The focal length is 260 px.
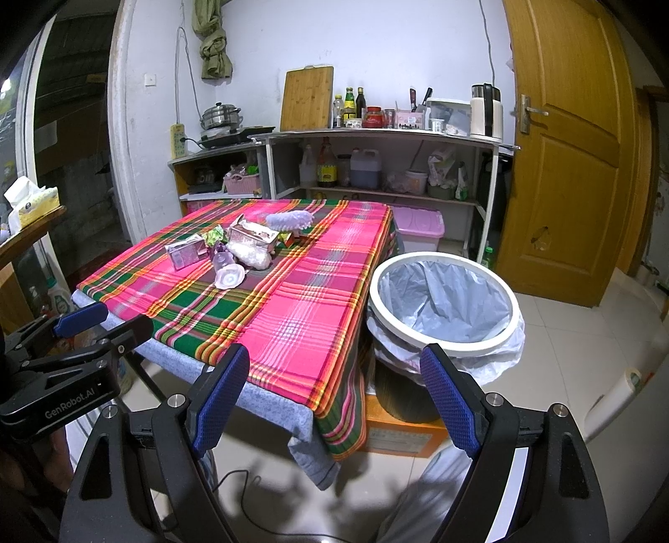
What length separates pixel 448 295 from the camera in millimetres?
468

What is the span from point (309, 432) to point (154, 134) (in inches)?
66.26

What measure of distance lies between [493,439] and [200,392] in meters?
0.096

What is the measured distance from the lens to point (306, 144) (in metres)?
1.298

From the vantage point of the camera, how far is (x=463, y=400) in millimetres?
72

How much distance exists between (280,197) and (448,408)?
4.344 ft

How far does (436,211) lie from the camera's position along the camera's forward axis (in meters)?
1.203

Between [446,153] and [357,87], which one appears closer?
[446,153]

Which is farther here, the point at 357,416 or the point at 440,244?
the point at 440,244

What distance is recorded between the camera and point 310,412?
0.197 meters

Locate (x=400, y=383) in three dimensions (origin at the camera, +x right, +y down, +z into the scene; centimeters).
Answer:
(11.7, 17.9, 41.2)

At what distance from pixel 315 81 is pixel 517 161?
117.9 centimetres

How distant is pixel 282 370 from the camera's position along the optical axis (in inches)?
8.78

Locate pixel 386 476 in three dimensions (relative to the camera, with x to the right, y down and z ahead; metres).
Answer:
(0.134, 0.498, 0.503)

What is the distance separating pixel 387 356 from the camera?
13.60 inches

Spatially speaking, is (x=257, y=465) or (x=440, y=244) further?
(x=440, y=244)

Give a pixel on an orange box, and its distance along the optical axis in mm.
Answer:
[401, 435], 476 mm

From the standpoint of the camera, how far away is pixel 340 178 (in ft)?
4.511
